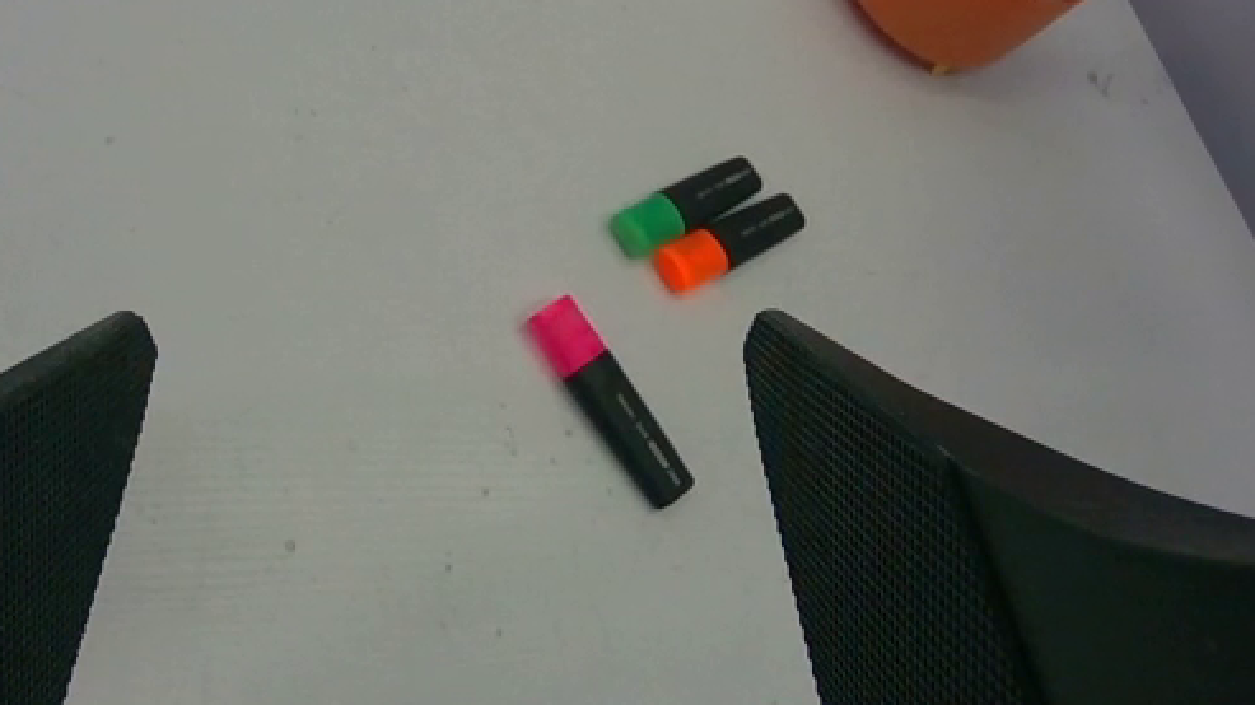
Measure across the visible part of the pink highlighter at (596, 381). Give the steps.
Real size ≈ 10.2 cm
Endpoints: (546, 309), (676, 497)
Apparent size = sqrt((676 - 546)^2 + (497 - 309)^2) = 229 px
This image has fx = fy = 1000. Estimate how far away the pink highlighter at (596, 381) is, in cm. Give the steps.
Depth = focal length * real size / apparent size = 1000 * 10.2 / 229 = 44.5 cm
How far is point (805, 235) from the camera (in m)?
0.565
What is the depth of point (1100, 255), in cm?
66.2
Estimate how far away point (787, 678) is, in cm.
43.5
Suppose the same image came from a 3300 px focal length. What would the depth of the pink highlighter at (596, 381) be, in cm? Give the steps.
Depth = focal length * real size / apparent size = 3300 * 10.2 / 229 = 147.0 cm
